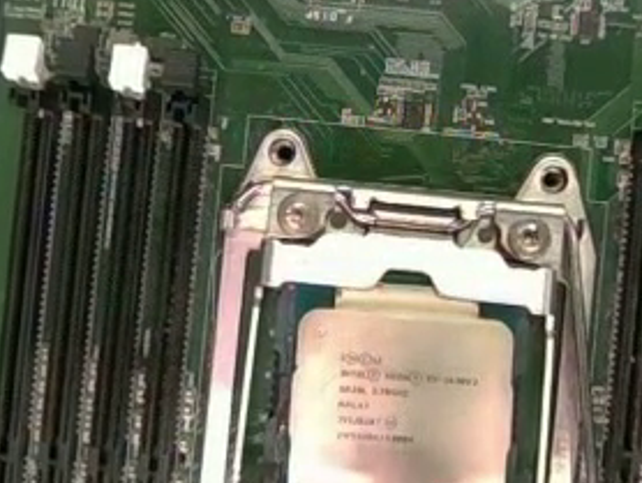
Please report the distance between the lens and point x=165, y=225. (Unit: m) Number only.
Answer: 0.190
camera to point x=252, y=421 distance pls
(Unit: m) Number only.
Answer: 0.188
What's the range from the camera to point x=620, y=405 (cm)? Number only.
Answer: 18.7
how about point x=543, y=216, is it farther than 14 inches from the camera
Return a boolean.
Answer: false
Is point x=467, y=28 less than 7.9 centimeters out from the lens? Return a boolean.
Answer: false
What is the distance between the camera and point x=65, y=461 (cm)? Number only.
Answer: 19.3
